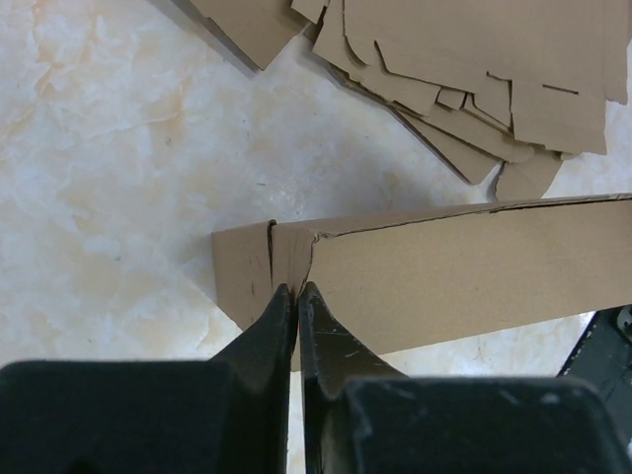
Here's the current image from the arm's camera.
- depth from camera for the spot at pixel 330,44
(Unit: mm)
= 372
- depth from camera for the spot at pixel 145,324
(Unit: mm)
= 324
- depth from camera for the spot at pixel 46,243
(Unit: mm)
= 304
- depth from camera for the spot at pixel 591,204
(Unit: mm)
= 218
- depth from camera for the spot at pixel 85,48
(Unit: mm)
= 324
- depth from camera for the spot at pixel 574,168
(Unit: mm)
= 492
